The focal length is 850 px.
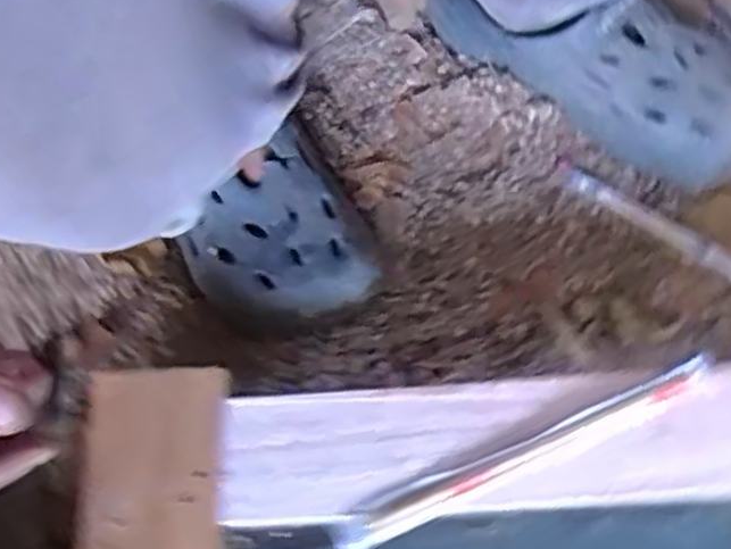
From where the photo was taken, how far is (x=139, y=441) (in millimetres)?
489

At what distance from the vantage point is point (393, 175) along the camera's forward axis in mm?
651

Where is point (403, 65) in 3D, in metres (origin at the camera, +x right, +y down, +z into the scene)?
(0.030, -0.168, 0.686)

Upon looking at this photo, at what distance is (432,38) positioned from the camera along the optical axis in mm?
692

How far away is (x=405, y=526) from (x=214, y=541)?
11.0cm

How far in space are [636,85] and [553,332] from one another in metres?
0.185

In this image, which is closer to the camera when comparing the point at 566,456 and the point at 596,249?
the point at 566,456

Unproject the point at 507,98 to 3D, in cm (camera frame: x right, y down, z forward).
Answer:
(11.0, -13.6, 65.7)

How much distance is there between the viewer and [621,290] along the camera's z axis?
60.6 centimetres

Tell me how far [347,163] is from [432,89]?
3.64 inches

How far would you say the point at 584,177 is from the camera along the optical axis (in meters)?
0.633

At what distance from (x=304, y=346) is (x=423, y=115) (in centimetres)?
20.7

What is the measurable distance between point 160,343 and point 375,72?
273 mm

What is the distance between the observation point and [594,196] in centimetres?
63.1

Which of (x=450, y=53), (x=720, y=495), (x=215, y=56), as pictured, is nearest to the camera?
(x=215, y=56)

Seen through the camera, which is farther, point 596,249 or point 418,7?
point 418,7

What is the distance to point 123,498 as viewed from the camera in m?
0.475

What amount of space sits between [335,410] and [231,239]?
0.524ft

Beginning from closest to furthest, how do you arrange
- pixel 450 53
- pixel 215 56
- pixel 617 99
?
1. pixel 215 56
2. pixel 617 99
3. pixel 450 53

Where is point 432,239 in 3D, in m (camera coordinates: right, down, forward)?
(0.049, -0.026, 0.621)

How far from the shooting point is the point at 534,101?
0.654 m

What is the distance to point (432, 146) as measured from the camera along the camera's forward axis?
2.157 ft
